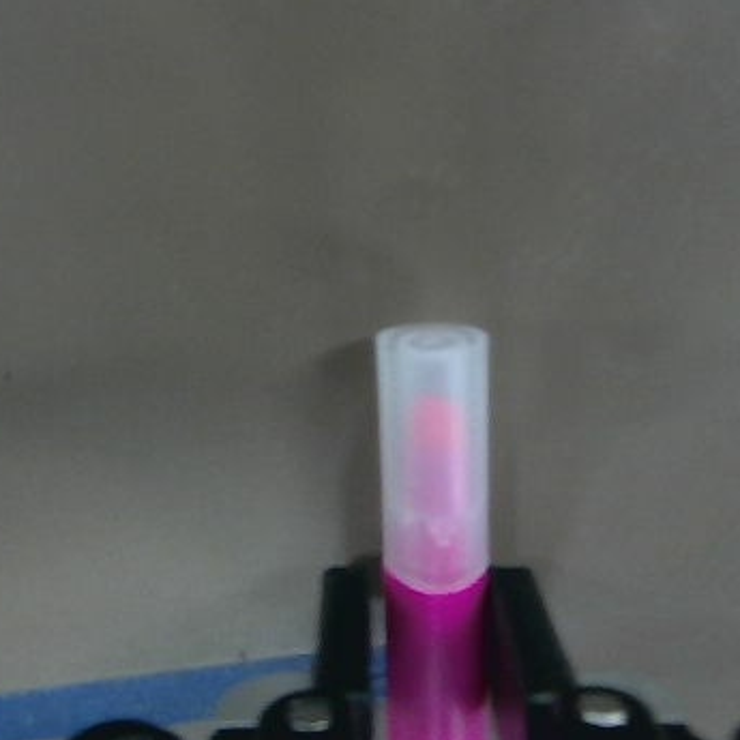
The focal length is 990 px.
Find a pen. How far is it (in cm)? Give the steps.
Location: (434, 365)
Opposite edges: (385, 553), (487, 553)
Apparent span = 487 − 385 = 102 px
Actual span ≈ 1.5 cm
Depth = focal length × actual span ÷ apparent span = 990 × 1.5 ÷ 102 = 14.6 cm
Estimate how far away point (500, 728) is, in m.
0.14
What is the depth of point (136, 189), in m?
0.15
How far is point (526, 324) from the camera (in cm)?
15.2
